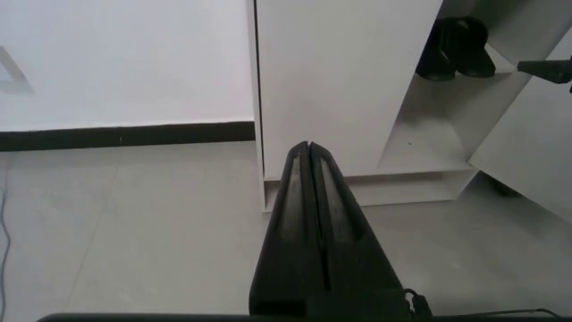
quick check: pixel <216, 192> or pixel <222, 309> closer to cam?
Pixel <222, 309>

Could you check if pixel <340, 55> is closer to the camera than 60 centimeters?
Yes

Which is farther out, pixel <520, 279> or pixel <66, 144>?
Pixel <66, 144>

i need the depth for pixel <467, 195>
72.7 centimeters

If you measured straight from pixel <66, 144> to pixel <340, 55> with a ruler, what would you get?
72.2 centimeters

